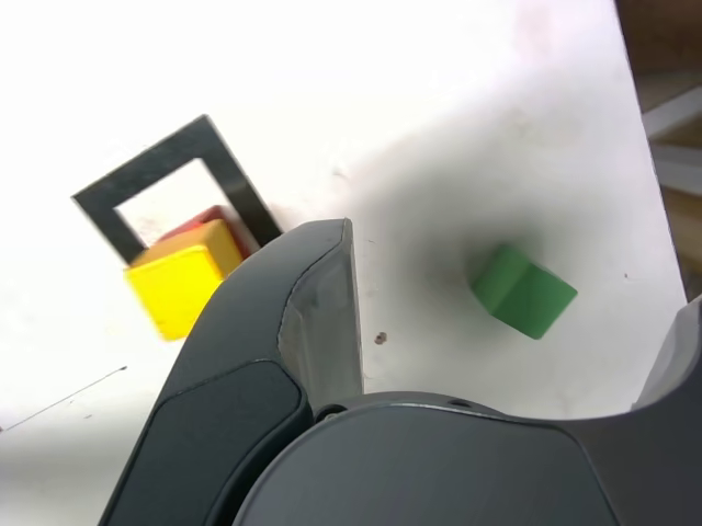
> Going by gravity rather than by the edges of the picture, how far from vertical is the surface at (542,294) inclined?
87°.
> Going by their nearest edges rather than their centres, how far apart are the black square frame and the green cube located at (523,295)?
0.132 metres.
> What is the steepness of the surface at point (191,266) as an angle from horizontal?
4°.
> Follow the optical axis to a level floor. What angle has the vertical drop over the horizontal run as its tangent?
68°.
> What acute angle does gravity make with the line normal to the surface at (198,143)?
0°.
